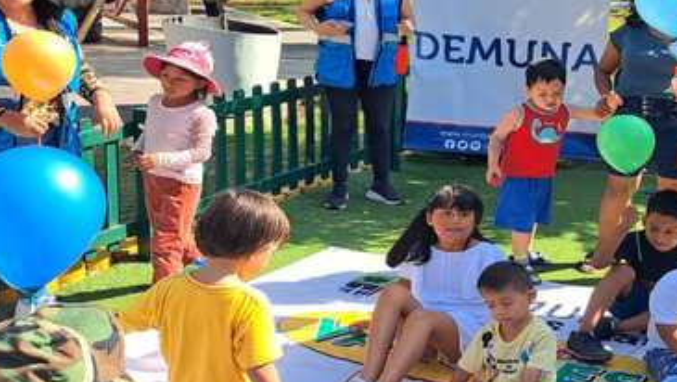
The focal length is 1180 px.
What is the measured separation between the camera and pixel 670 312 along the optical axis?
465cm

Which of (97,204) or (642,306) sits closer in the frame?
(97,204)

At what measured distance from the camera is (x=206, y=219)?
3.26m

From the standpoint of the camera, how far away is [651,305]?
15.5 ft

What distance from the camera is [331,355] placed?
5.17 meters

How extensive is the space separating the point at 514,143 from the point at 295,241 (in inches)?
65.7

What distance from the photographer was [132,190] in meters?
8.45

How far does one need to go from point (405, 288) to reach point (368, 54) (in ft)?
9.86

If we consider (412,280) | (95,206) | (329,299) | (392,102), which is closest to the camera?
(95,206)

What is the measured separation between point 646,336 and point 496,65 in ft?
11.7

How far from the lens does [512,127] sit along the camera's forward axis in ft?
19.3

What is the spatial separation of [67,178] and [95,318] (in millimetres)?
1665

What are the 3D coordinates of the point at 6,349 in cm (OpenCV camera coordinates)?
(-63, 30, 232)

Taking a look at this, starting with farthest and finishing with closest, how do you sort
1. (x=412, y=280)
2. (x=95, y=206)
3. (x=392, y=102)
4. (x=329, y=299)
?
1. (x=392, y=102)
2. (x=329, y=299)
3. (x=412, y=280)
4. (x=95, y=206)

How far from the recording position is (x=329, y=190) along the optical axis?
832cm

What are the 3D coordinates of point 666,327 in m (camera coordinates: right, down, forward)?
(1.31, 0.54, 4.65)

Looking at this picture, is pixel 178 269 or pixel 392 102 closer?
pixel 178 269

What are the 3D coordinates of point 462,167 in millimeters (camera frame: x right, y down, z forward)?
(941, -176, 8916)

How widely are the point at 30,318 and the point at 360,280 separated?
386 cm

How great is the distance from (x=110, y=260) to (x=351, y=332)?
1.76 metres

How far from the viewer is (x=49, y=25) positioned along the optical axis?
520 cm

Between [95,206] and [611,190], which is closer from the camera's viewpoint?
[95,206]

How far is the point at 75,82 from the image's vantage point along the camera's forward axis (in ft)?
17.8
